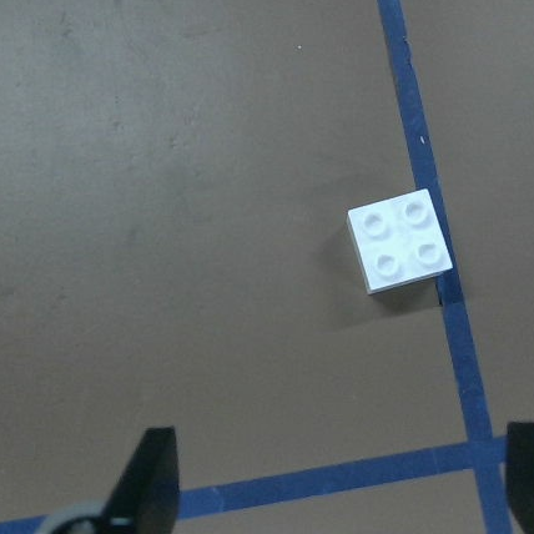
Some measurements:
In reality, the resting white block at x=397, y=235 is 3.2 cm wide.
